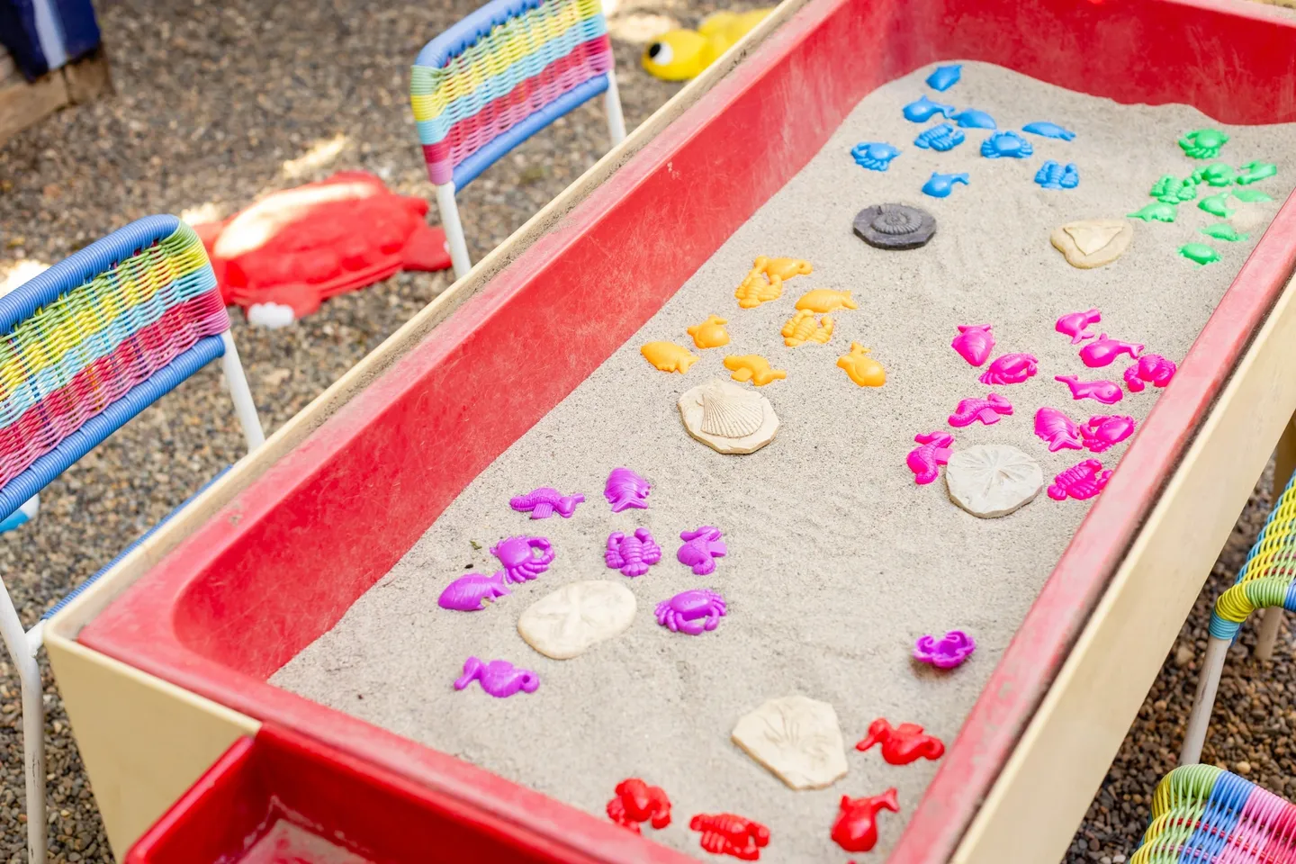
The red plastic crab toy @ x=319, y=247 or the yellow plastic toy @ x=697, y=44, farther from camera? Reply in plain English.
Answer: I think the yellow plastic toy.
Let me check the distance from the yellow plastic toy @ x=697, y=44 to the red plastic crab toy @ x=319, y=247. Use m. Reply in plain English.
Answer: roughly 1.08 m
